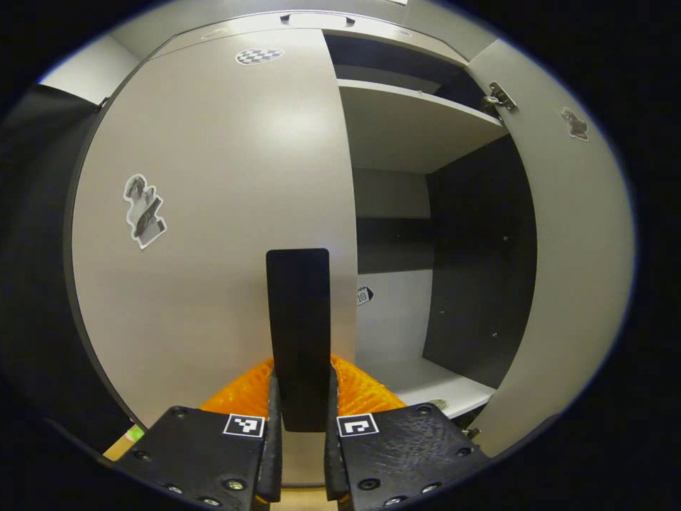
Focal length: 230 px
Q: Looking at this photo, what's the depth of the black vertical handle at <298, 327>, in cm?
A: Looks like 10.2 cm.
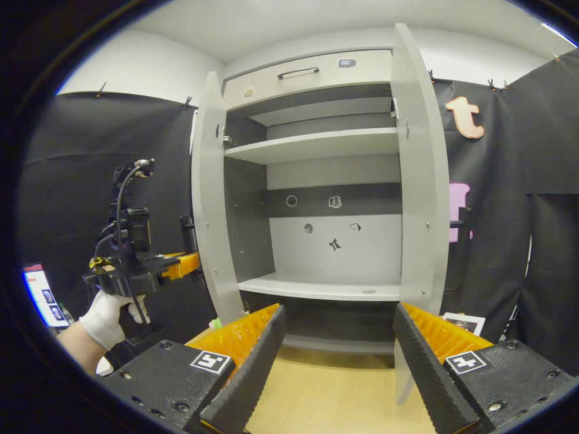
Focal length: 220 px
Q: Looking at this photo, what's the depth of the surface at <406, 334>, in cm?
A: Looks like 10.1 cm.
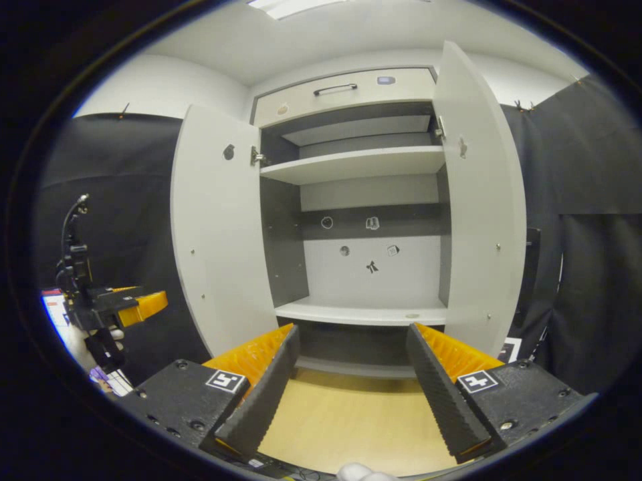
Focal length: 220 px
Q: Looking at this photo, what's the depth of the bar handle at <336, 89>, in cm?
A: Looks like 43.6 cm.
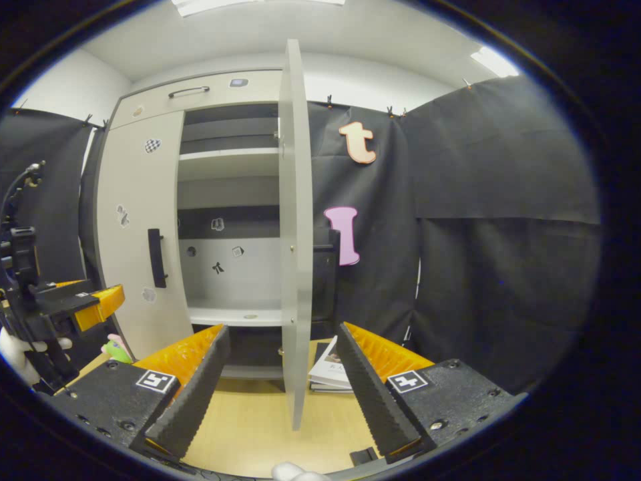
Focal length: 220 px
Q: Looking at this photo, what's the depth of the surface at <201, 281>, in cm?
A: Looks like 74.7 cm.
